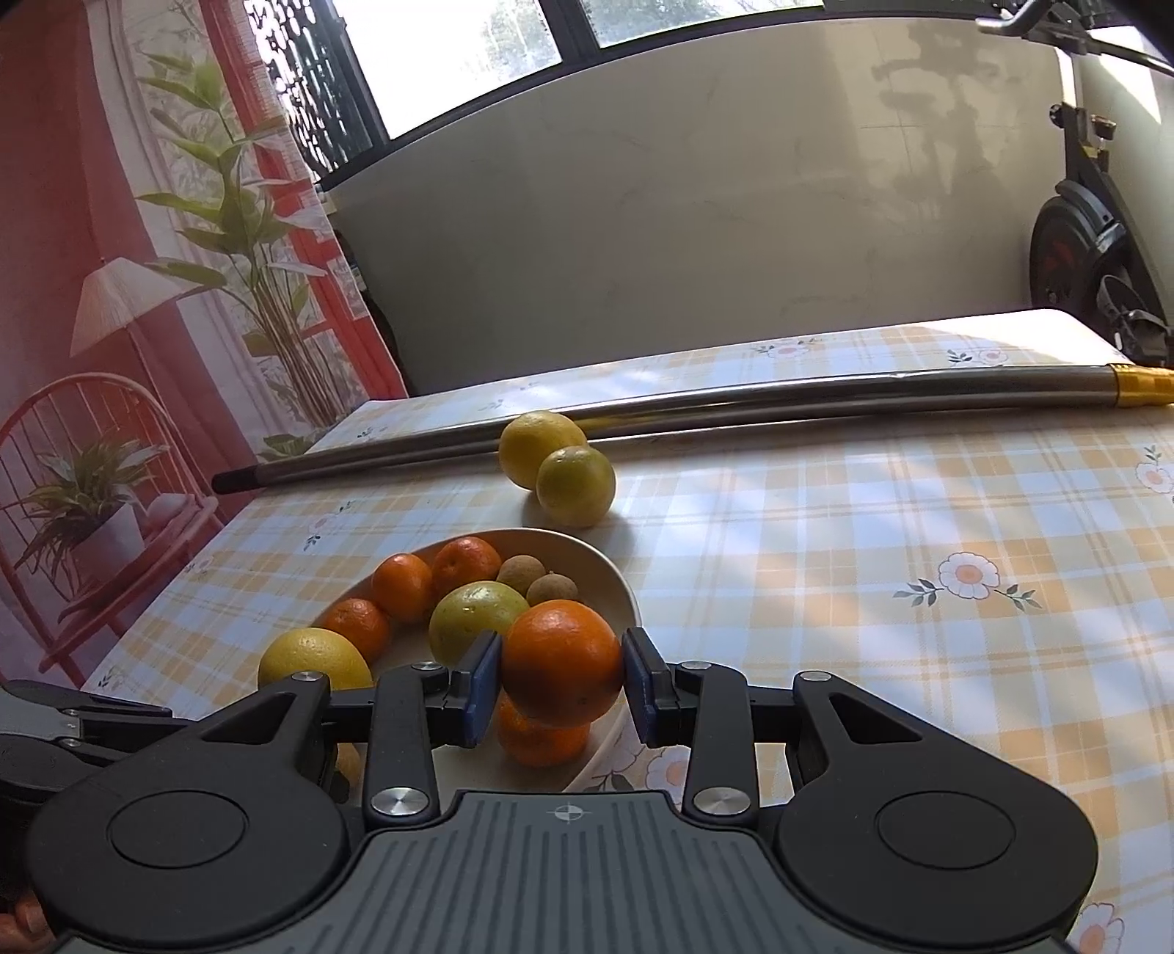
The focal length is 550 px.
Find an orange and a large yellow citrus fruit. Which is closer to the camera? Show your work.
Orange: at (560, 654), depth ≈ 12.6 cm
Large yellow citrus fruit: at (532, 435), depth ≈ 35.0 cm
Compare the depths: 12.6 < 35.0
Answer: orange
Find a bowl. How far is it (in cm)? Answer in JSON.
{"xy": [483, 766], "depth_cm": 20.7}
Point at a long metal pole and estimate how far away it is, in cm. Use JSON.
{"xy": [768, 395], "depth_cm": 34.1}
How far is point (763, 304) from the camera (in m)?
1.33
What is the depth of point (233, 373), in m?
0.87
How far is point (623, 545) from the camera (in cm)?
30.7
